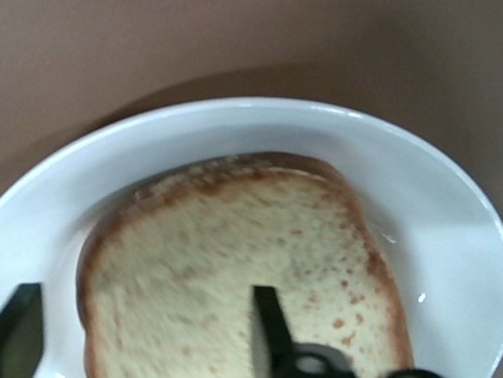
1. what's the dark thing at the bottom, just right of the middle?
it looks like one of the gripper's black fingers.
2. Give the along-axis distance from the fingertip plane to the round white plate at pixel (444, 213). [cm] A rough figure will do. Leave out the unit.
3
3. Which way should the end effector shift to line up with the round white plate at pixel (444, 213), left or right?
right
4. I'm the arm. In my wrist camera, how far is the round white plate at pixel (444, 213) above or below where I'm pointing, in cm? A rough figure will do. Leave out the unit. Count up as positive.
2
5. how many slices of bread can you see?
just one
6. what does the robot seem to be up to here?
probably picking up or placing bread
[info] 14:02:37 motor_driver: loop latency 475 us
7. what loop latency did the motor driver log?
475 us
